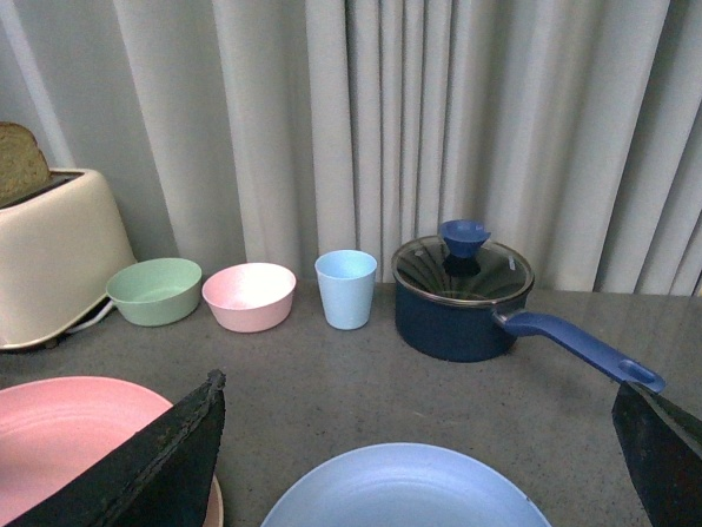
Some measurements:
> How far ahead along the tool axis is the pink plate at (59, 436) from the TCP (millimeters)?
211 millimeters
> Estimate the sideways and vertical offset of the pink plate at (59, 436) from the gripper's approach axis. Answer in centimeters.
Left by 28.8 centimeters, down by 24.7 centimeters
